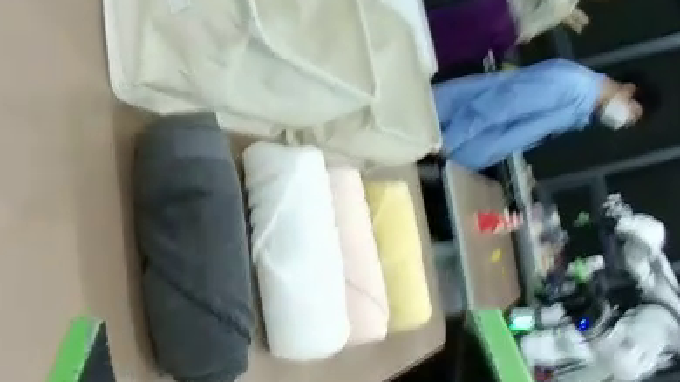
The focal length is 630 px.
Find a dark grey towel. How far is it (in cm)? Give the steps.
Location: (192, 229)
Endpoints: (142, 258), (246, 245)
Apparent size = sqrt((246 - 142)^2 + (258 - 245)^2) = 105 px
True size ≈ 7.8 cm
Distance from the camera = focal length * true size / apparent size = 630 * 7.8 / 105 = 46.8 cm
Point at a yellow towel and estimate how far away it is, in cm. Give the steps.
Location: (389, 196)
Endpoints: (388, 182), (412, 328)
Apparent size = sqrt((412 - 388)^2 + (328 - 182)^2) = 148 px
True size ≈ 21.0 cm
Distance from the camera = focal length * true size / apparent size = 630 * 21.0 / 148 = 89.4 cm
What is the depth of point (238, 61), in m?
0.473
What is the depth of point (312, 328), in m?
0.572
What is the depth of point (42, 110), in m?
0.421
